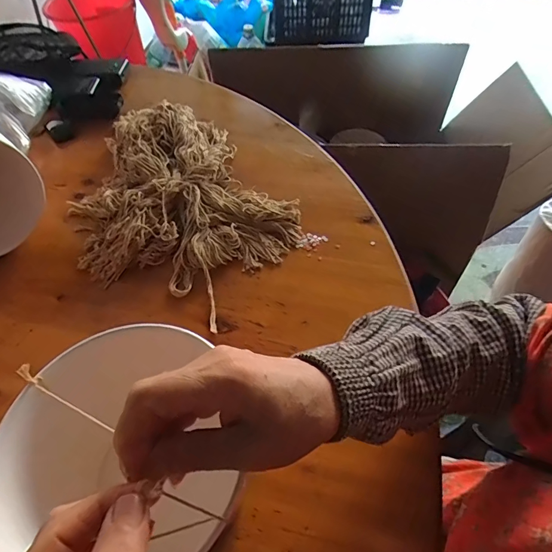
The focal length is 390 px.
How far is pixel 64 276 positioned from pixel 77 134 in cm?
31.7

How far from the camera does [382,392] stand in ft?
0.77

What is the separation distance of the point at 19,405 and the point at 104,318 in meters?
0.21

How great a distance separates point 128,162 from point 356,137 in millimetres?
782

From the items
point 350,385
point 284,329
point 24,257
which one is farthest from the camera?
point 24,257

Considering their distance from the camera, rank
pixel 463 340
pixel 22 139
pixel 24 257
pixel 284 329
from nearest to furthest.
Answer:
pixel 463 340 → pixel 284 329 → pixel 24 257 → pixel 22 139

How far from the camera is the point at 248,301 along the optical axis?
0.46 metres

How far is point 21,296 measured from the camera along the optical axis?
473 mm

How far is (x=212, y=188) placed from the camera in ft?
1.79

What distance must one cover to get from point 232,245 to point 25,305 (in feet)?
0.84

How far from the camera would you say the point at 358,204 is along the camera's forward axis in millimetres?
549

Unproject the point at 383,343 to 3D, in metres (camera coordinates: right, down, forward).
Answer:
(0.072, 0.045, 0.264)

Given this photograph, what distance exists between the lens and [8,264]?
51.0cm

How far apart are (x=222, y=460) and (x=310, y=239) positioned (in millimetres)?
354

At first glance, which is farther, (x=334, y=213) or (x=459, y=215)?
(x=459, y=215)

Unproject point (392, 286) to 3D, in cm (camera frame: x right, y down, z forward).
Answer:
(13.9, 1.3, 46.8)

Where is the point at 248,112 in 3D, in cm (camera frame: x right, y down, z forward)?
(-4.9, -28.7, 68.6)

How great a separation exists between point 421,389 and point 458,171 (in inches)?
25.22

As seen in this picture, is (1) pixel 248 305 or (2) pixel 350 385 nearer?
(2) pixel 350 385

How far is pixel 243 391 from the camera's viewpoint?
18.9 cm

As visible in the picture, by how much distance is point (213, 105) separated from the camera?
684mm

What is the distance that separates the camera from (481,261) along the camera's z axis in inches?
56.42

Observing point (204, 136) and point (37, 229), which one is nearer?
point (37, 229)
